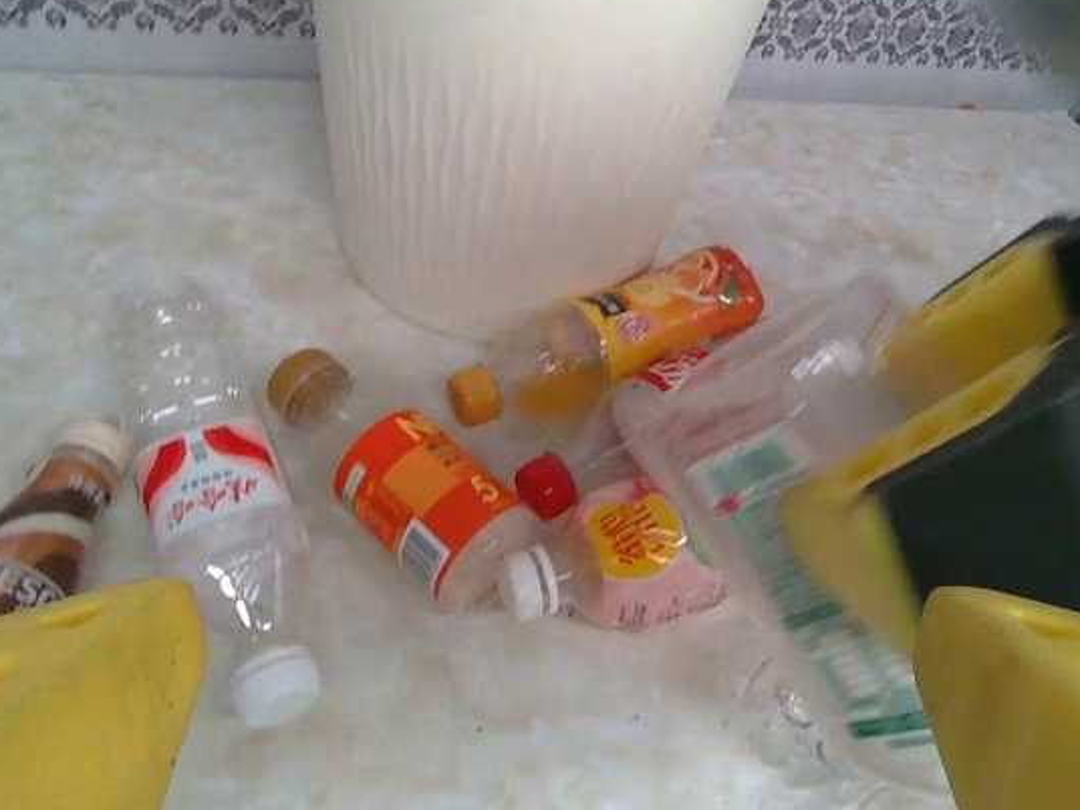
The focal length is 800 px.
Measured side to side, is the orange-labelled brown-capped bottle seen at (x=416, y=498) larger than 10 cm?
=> no
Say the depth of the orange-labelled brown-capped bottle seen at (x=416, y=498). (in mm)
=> 353 mm
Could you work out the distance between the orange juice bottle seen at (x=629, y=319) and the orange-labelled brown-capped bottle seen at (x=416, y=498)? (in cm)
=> 16.1 cm
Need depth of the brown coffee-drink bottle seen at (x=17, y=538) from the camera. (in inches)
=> 12.3 in
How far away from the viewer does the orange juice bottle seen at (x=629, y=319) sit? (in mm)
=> 446 mm
